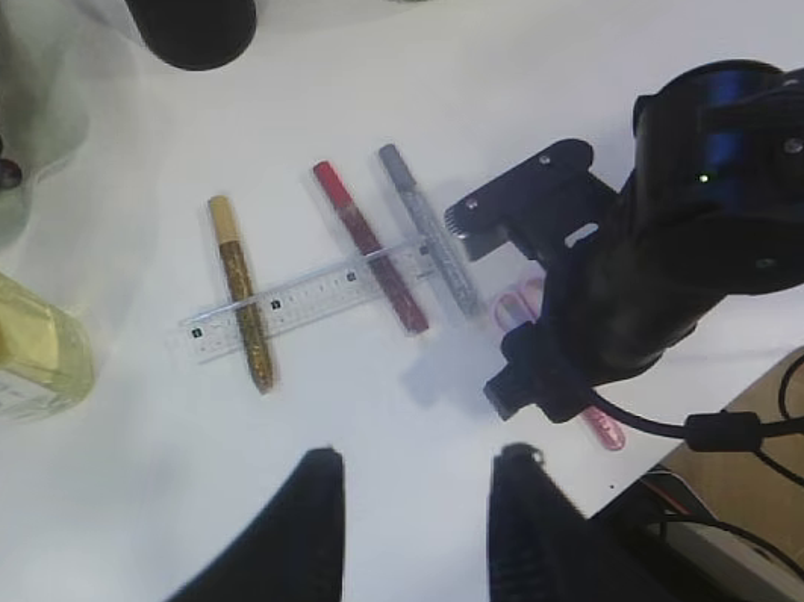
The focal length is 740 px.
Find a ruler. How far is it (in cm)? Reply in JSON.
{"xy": [341, 286], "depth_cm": 47.3}
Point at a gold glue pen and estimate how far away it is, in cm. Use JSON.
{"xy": [220, 207], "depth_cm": 47.7}
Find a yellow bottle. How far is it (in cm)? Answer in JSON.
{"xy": [2, 354], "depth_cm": 33.3}
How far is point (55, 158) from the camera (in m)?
0.460
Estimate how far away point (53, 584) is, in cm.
42.6
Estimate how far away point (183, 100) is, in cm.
50.1
